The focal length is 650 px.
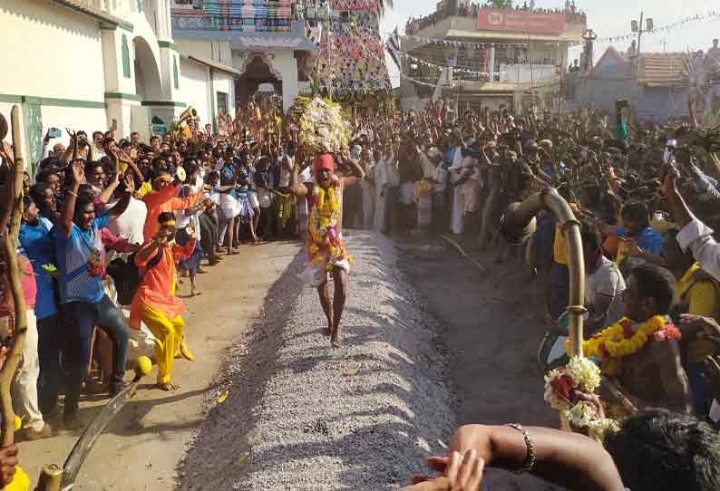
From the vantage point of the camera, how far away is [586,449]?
5.57 feet

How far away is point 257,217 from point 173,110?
257 inches

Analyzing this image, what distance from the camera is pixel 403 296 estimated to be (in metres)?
8.78

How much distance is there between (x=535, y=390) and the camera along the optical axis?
6.15 metres

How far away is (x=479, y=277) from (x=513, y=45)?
3244cm

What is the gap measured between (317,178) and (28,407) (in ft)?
11.0

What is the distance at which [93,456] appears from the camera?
199 inches

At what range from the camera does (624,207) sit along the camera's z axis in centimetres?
538

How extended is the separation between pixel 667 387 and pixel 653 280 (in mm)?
575

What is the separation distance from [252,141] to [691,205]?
1141 cm

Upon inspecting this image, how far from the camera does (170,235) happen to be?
6.25 metres

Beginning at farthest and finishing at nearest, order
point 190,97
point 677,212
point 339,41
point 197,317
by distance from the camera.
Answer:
point 339,41 > point 190,97 > point 197,317 > point 677,212

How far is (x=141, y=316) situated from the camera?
6059 mm

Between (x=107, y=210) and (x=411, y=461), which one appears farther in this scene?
(x=107, y=210)

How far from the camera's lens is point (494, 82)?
122ft

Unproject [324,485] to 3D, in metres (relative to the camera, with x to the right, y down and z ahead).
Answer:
(-0.22, 1.49, 4.04)

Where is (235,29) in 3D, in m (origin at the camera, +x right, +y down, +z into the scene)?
(-6.31, -10.95, 32.81)

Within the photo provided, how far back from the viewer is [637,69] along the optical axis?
101ft

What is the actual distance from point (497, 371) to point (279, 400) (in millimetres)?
2482

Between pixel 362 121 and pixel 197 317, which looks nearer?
pixel 197 317

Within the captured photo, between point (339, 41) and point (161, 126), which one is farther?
point (339, 41)

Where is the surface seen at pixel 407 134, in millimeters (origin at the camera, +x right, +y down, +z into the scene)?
(1103, -2573, 15008)

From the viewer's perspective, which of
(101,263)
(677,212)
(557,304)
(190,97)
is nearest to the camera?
(677,212)
